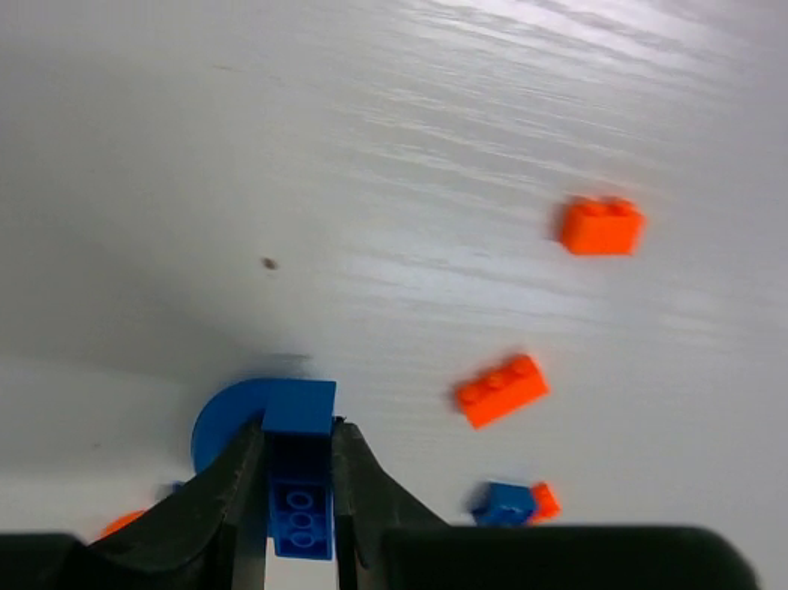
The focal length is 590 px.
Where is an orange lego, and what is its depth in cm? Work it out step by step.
Position in the image: (511, 386)
Edge pixels: (462, 409), (539, 371)
Apparent span = sqrt((539 - 462)^2 + (409 - 371)^2) = 86 px
True span: about 2.3 cm
Distance from the camera = focal length * true span / apparent span = 590 * 2.3 / 86 = 15.8 cm
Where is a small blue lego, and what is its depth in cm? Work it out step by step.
Position in the image: (508, 503)
Edge pixels: (473, 504), (535, 504)
Apparent span = 535 - 473 = 62 px
True span: about 2.0 cm
Distance from the camera = focal length * true span / apparent span = 590 * 2.0 / 62 = 19.0 cm
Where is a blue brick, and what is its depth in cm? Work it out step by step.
Position in the image: (300, 404)
Edge pixels: (267, 405), (331, 409)
Apparent span = sqrt((331 - 267)^2 + (409 - 405)^2) = 64 px
True span: about 1.5 cm
Distance from the camera = focal length * true span / apparent span = 590 * 1.5 / 64 = 13.8 cm
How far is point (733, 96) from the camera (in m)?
0.127
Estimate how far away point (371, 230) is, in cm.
13.4
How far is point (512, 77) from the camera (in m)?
0.118
